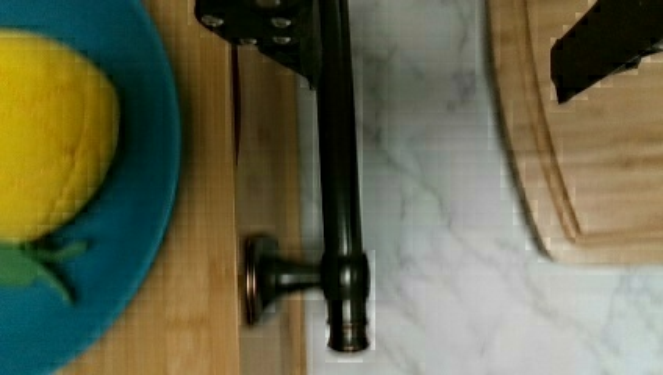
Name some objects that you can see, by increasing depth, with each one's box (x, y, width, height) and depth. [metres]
1. yellow round fruit: [0, 30, 119, 212]; 0.183 m
2. blue plate: [0, 0, 180, 375]; 0.231 m
3. wooden cutting board: [488, 0, 175, 264]; 0.312 m

